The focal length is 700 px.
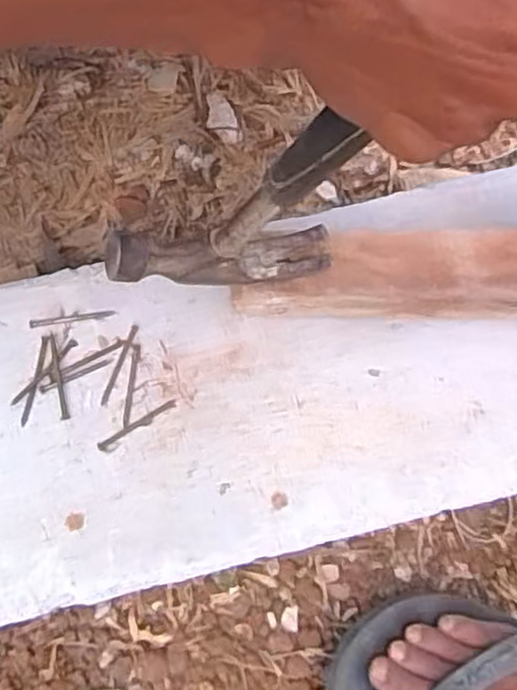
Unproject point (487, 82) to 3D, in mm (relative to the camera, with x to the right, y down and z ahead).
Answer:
(59, -70, 186)

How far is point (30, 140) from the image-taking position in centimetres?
53.0

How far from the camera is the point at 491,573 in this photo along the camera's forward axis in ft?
1.802

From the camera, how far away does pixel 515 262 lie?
1.324 feet

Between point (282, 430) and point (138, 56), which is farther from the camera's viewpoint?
point (138, 56)

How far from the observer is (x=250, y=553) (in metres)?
0.431

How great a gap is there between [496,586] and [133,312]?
0.320 meters

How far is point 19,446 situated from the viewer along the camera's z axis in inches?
16.67

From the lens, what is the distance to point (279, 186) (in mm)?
291

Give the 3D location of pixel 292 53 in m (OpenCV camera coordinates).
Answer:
(0.009, -0.083, 0.193)

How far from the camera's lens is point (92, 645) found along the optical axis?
0.512 m

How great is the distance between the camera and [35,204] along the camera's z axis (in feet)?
1.725

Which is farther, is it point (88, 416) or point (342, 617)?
point (342, 617)

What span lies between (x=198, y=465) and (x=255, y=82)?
0.310 meters

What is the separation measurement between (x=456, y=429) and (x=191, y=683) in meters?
0.249

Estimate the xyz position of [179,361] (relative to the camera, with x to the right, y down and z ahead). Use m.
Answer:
(-0.051, 0.007, 0.440)

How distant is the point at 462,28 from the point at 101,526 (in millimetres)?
343

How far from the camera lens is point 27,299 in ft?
1.426

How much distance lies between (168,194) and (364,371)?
0.212 m

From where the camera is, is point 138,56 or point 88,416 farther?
point 138,56

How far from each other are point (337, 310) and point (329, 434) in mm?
74
